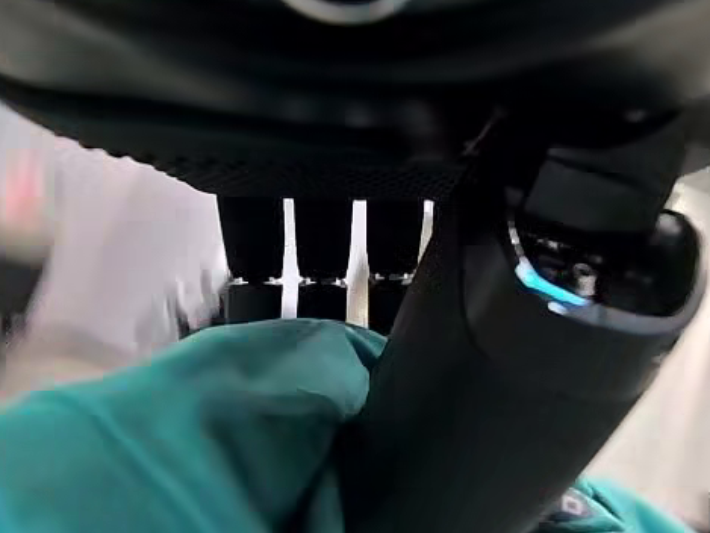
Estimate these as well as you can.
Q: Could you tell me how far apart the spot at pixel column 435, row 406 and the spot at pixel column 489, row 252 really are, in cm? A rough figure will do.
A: Straight line: 2 cm.
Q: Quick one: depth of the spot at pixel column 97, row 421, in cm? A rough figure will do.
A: Roughly 8 cm.
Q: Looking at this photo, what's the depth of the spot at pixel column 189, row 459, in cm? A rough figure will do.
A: Roughly 8 cm from the viewpoint.
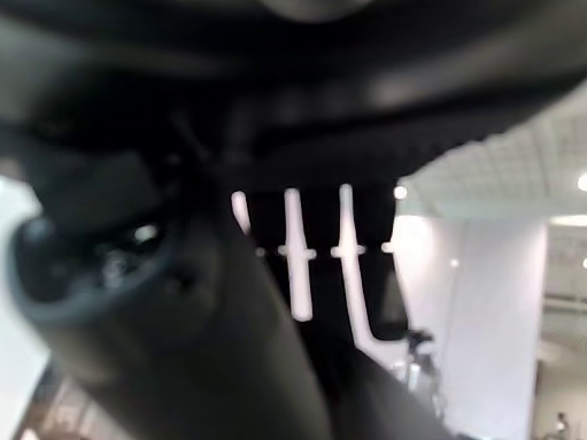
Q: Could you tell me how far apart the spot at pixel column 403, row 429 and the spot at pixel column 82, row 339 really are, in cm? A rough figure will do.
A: Straight line: 7 cm.
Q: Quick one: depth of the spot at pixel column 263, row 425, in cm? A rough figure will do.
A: Roughly 7 cm.
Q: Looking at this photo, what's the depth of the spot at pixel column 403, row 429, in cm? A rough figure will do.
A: Roughly 8 cm from the viewpoint.
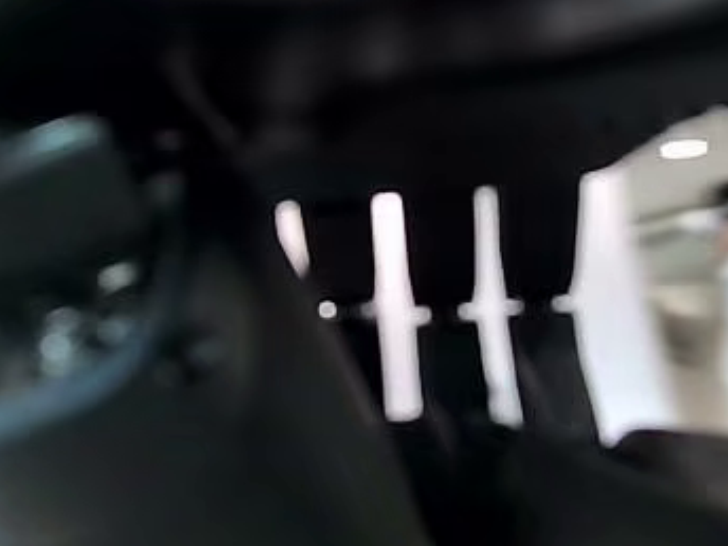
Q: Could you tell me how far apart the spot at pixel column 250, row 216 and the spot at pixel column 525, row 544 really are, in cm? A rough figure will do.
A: Straight line: 5 cm.
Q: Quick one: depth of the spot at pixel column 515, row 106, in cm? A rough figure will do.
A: Roughly 6 cm.
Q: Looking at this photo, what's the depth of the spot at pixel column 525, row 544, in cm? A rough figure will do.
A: Roughly 8 cm from the viewpoint.
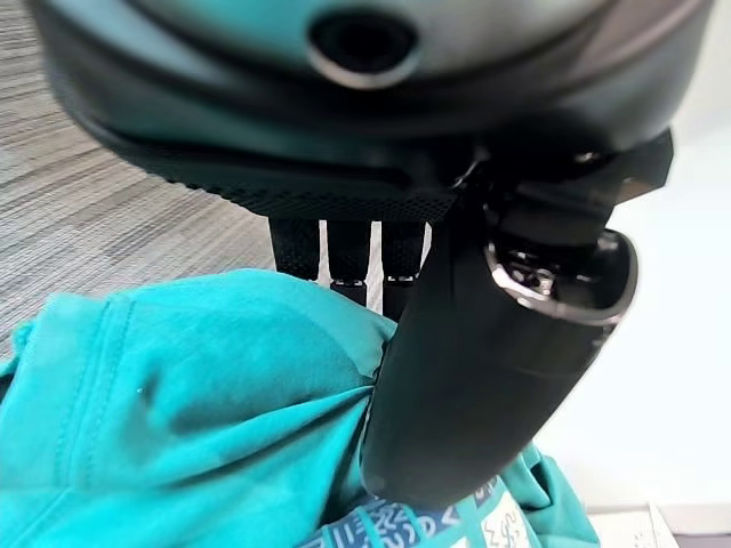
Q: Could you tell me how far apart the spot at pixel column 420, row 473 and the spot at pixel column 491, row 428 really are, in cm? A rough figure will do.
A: Straight line: 2 cm.
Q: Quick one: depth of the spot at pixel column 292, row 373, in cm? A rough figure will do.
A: Roughly 9 cm.
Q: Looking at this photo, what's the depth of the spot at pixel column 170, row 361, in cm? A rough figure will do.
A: Roughly 8 cm from the viewpoint.
